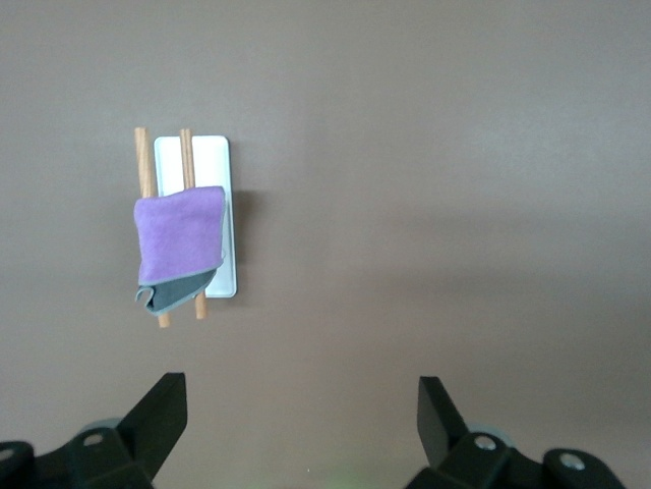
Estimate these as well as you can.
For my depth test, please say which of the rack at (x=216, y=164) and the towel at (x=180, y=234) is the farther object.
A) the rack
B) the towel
A)
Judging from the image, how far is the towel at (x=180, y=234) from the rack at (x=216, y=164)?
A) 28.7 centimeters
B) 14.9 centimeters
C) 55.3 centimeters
B)
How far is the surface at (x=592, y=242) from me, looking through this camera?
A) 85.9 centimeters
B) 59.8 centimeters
B)
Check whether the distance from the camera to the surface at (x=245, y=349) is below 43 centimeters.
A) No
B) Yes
A)
